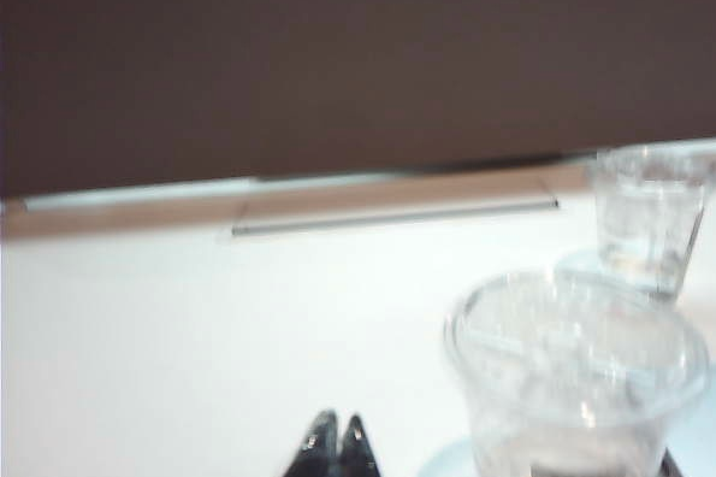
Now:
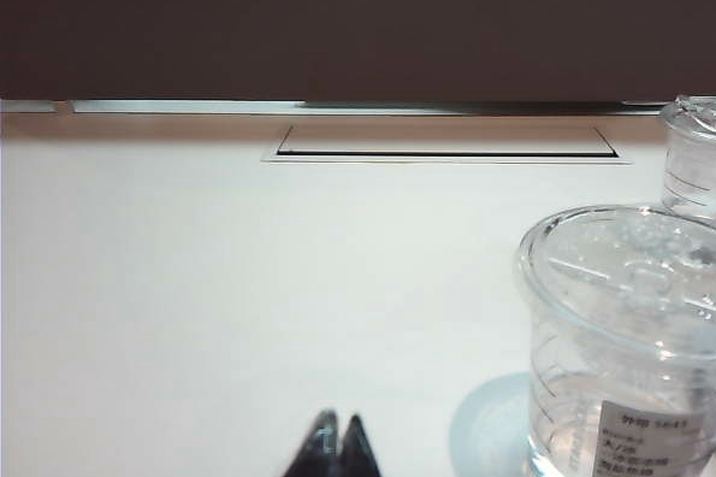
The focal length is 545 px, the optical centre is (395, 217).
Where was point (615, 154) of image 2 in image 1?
[557, 204]
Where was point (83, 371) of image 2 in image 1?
out of view
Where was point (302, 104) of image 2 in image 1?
[255, 180]
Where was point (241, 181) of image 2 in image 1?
[197, 265]
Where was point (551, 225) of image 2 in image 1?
[473, 298]
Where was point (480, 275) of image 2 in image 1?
[435, 338]
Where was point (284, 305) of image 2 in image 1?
[242, 391]
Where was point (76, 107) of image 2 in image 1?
[28, 205]
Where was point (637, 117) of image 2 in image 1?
[577, 165]
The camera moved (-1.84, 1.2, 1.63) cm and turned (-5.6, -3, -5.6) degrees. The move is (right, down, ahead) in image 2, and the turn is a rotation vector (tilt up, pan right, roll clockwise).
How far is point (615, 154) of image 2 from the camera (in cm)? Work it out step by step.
Match in image 1: (557, 204)
Lens distortion: small
Without the rotation = (557, 204) rotated by (5.6, 3, 5.6) degrees = (593, 168)
Parallax in x = 593 − 615 = -22 px
Pixels from centre = 593 − 395 = 198 px
Depth = (focal length × move right − pixels from centre × move ahead) ÷ parallax = (545 × (-1.84) − 198 × 1.63) ÷ (-22) = (-1002.8 − 322.74) ÷ (-22) = -1325.54 ÷ (-22) = 60.3 cm
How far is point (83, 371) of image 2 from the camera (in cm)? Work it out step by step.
Match in image 1: out of view, so can't triangulate
Depth ≈ 32.5 cm
